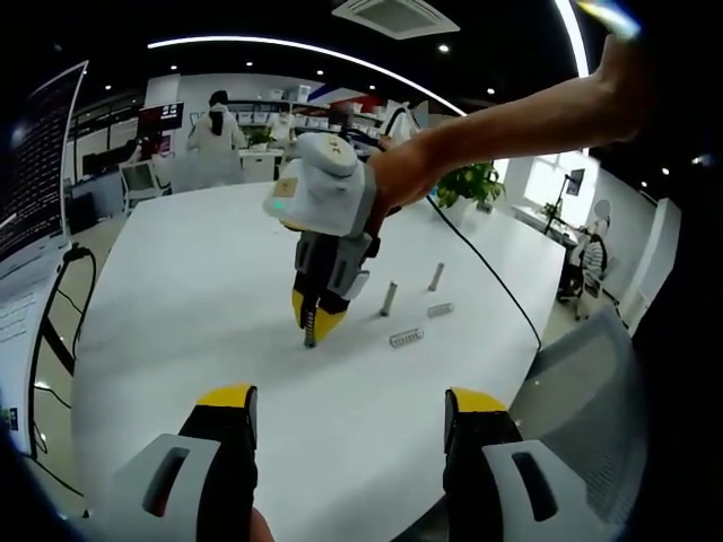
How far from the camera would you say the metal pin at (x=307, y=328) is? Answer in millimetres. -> 271
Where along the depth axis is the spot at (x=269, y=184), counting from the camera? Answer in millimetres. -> 989
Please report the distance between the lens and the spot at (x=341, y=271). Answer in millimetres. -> 222
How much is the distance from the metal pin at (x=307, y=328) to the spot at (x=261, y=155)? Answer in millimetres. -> 2930
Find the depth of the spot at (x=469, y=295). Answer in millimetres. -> 456
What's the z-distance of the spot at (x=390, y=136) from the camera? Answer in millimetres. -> 1411
